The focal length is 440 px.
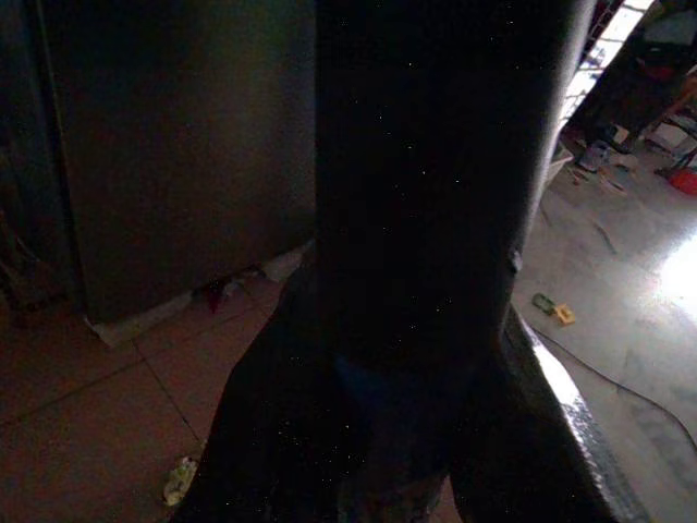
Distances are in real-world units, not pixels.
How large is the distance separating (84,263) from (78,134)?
23.6cm

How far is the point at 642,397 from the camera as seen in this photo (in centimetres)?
125.3

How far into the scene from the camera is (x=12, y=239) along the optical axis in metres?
0.823

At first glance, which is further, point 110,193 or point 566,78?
point 110,193

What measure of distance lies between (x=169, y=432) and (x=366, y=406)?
0.883 meters

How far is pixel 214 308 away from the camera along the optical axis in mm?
1033

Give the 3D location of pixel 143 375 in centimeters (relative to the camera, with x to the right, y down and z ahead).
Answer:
(-41.1, 23.4, 87.9)

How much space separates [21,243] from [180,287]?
0.301 metres

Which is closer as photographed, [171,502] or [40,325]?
[171,502]

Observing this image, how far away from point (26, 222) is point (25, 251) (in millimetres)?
57

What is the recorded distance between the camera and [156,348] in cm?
92.6

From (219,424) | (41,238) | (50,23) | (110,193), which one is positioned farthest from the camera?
(41,238)

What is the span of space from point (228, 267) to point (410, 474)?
96.6 cm

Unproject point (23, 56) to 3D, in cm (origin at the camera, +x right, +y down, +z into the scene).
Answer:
(-38.8, -24.2, 52.2)

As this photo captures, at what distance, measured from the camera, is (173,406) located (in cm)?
85.6

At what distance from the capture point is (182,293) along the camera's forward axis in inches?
37.09

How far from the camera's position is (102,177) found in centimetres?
64.1

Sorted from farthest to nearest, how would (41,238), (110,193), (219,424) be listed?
(41,238) → (110,193) → (219,424)

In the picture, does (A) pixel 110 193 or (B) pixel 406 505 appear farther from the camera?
(A) pixel 110 193

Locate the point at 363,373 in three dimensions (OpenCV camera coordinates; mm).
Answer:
(2, 16, 62)

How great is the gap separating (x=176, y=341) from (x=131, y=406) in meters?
0.161

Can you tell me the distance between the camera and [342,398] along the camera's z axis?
65 mm

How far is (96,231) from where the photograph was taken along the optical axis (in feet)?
2.282
